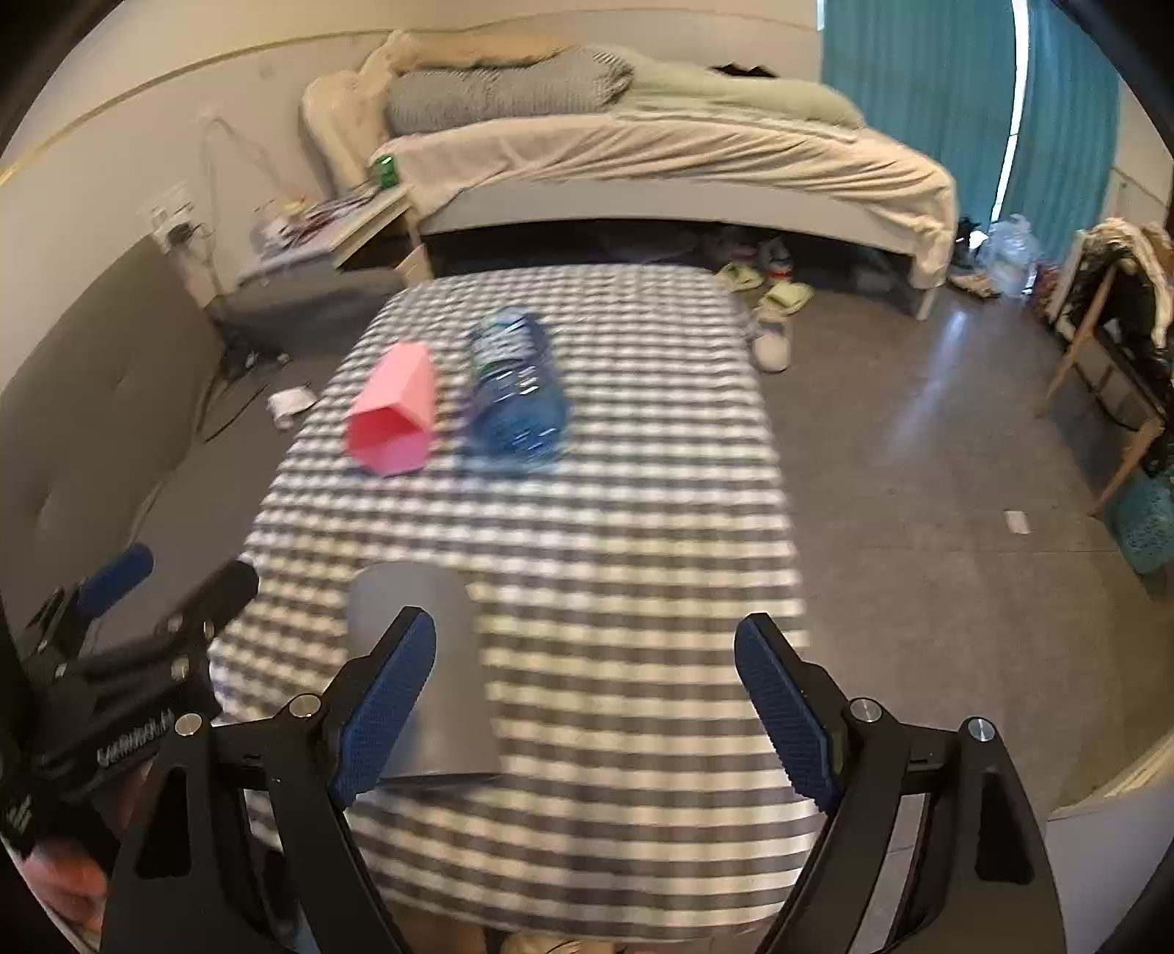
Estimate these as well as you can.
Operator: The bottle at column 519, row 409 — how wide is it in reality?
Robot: 54 millimeters
